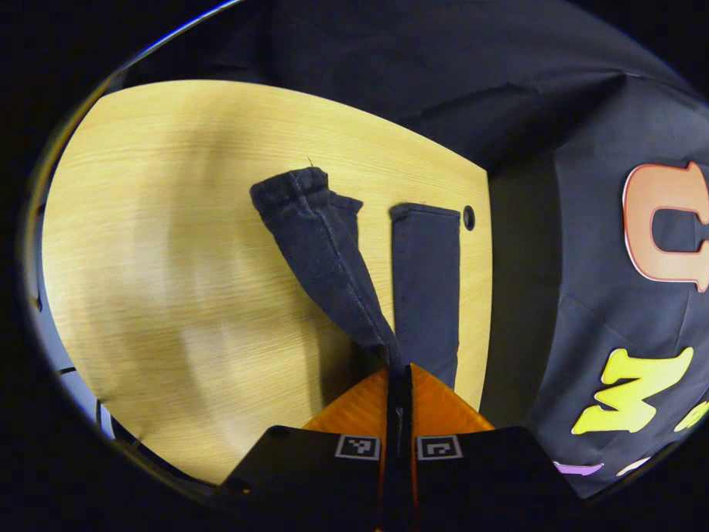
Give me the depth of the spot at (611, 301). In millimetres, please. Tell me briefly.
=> 288 mm, roughly.
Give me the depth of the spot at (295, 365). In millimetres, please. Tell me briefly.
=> 214 mm, roughly.
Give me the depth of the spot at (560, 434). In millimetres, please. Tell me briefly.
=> 337 mm, roughly.
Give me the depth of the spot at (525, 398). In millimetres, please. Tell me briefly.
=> 450 mm, roughly.
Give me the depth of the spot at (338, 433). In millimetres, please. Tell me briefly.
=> 73 mm, roughly.
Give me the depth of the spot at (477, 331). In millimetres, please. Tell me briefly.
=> 493 mm, roughly.
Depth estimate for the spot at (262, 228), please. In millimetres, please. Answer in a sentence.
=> I'd say 194 mm.
